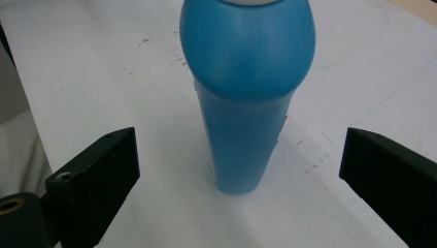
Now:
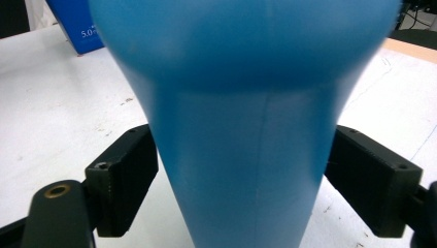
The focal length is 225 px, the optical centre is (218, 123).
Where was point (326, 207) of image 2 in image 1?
[299, 141]
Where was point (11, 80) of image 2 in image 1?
[28, 9]
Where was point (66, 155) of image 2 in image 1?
[99, 89]
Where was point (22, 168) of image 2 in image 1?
[66, 98]
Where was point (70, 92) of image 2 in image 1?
[89, 28]
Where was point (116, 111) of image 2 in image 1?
[135, 51]
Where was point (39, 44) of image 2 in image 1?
out of view
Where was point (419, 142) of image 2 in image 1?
[383, 97]
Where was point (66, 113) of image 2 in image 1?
[90, 50]
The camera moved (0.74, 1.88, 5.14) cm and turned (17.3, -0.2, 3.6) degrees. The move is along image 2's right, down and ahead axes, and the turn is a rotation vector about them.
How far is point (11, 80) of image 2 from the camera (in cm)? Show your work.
Match in image 1: (28, 9)
Lens distortion: small
With the camera's turn undone = (28, 9) rotated by (-17.3, 0.2, -3.6) degrees = (42, 96)
Shift in x = 42 − 11 = 31 px
Pixels from centre = 42 − 218 = -176 px
Depth = (focal length × move right − pixels from centre × move ahead) / shift = (225 × 0.74 − (-176) × 5.14) / 31 = (166.5 − (-904.64)) / 31 = 1071.14 / 31 = 34.6 cm
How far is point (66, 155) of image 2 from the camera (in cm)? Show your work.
Match in image 1: (99, 89)
Lens distortion: small
With the camera's turn undone = (99, 89) rotated by (-17.3, 0.2, -3.6) degrees = (100, 165)
Shift in x = 100 − 66 = 34 px
Pixels from centre = 100 − 218 = -118 px
Depth = (focal length × move right − pixels from centre × move ahead) / shift = (225 × 0.74 − (-118) × 5.14) / 34 = (166.5 − (-606.52)) / 34 = 773.02 / 34 = 22.7 cm
